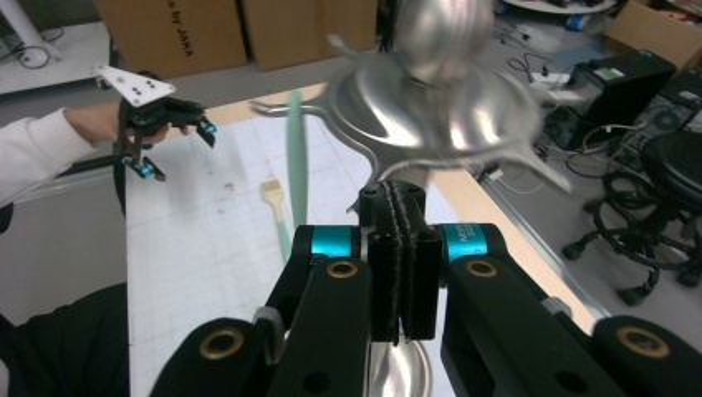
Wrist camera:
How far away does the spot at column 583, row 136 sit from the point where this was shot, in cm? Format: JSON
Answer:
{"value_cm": 158.0}
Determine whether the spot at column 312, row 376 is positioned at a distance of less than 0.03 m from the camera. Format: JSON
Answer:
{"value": false}
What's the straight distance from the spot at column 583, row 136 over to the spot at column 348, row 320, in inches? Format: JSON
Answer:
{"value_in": 73.2}
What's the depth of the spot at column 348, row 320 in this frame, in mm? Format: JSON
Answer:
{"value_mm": 57}
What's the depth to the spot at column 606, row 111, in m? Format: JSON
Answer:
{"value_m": 1.492}
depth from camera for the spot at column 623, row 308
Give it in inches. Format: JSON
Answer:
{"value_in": 45.8}
